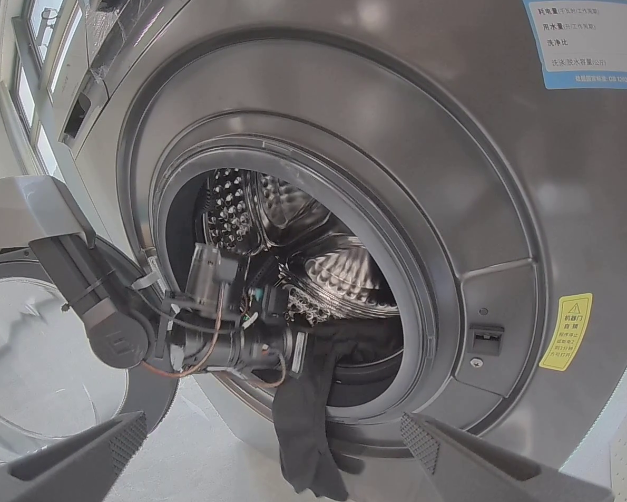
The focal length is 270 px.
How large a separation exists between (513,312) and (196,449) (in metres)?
0.78

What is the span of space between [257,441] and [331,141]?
23.18 inches

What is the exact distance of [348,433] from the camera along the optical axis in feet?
0.97

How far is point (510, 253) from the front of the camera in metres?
0.13

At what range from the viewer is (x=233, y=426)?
0.54 metres

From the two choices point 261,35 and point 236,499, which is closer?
point 261,35

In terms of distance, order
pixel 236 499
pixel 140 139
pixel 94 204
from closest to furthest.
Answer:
pixel 140 139, pixel 94 204, pixel 236 499

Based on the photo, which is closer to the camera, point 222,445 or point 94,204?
point 94,204

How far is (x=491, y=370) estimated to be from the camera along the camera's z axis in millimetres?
164

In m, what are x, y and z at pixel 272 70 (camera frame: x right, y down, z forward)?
(-0.020, -0.105, 0.144)

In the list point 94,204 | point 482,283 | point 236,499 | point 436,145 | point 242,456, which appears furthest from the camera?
point 242,456

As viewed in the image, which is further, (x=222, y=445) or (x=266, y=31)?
(x=222, y=445)

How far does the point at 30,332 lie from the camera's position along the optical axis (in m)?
0.25

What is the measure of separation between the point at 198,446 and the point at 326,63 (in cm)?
83.0

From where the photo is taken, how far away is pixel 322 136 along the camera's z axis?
15.6cm

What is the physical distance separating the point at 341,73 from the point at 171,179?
0.591 ft

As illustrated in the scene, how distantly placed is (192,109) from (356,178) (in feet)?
0.45

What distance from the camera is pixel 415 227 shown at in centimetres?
15.6

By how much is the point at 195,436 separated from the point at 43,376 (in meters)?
0.49

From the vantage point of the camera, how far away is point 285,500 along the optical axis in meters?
0.43

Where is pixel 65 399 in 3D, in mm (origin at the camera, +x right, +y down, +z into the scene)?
(-388, 233, 283)

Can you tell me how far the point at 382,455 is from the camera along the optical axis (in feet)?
0.90

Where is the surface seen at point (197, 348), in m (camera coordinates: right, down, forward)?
(-0.105, 0.090, 0.227)
